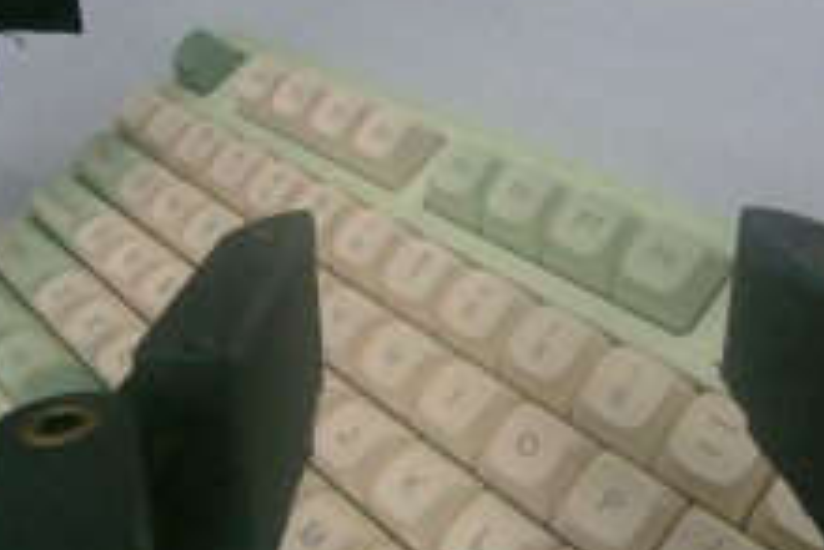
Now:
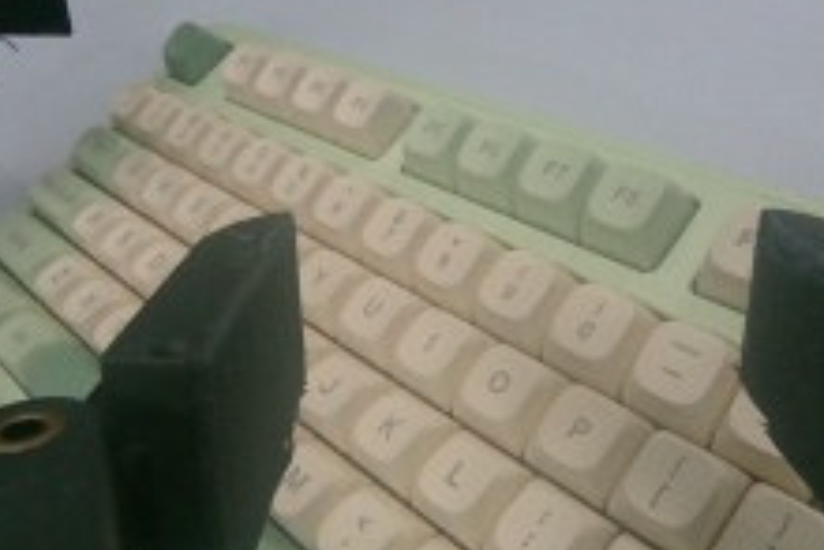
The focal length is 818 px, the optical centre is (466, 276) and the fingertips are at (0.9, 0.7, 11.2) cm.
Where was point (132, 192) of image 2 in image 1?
[140, 207]
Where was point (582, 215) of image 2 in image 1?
[616, 271]
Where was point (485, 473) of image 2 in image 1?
[512, 541]
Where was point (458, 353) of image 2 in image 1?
[485, 410]
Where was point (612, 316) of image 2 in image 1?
[647, 383]
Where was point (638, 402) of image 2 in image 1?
[671, 475]
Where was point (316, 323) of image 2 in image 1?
[334, 365]
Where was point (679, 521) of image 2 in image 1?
out of view
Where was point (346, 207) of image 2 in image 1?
[367, 243]
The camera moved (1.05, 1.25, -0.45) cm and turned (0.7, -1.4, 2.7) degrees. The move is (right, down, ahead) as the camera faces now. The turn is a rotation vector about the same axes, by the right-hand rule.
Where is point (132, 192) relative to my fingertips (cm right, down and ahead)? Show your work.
In image 1: (140, 207)
Lens distortion: small
Corrected for the turn = (140, 207) rotated by (-0.7, 1.4, -2.7) degrees = (161, 232)
Shift in y = 232 − 192 = 40 px
Pixels from centre = 232 − 276 = -44 px
Depth = (focal length × move down − pixels from centre × move ahead) ÷ shift = (818 × 1.25 − (-44) × (-0.45)) ÷ 40 = (1022.5 − 19.8) ÷ 40 = 1002.7 ÷ 40 = 25.1 cm
Right of the camera = (x − centre x) × depth ÷ focal length = (132 − 466) × 25.1 ÷ 818 = -10.2 cm
Down from the camera = (y − centre y) × depth ÷ focal length = (192 − 276) × 25.1 ÷ 818 = -2.6 cm
From the fingertips = (right, down, depth) − fingertips = (-10.2, -2.6, 25.1) − (0.9, 0.7, 11.2) = (-11.1, -3.3, 13.9) cm
Between the fingers? no
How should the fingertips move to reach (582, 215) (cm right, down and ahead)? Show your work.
In image 1: (616, 271)
Lens distortion: small
Corrected for the turn = (616, 271) rotated by (-0.7, 1.4, -2.7) degrees = (637, 273)
Shift in y = 273 − 215 = 58 px
Pixels from centre = 273 − 276 = -3 px
Depth = (focal length × move down − pixels from centre × move ahead) ÷ shift = (818 × 1.25 − (-3) × (-0.45)) ÷ 58 = (1022.5 − 1.35) ÷ 58 = 1021.15 ÷ 58 = 17.6 cm
Right of the camera = (x − centre x) × depth ÷ focal length = (582 − 466) × 17.6 ÷ 818 = 2.5 cm
Down from the camera = (y − centre y) × depth ÷ focal length = (215 − 276) × 17.6 ÷ 818 = -1.3 cm
From the fingertips = (right, down, depth) − fingertips = (2.5, -1.3, 17.6) − (0.9, 0.7, 11.2) = (1.6, -2.0, 6.4) cm
Between the fingers? no
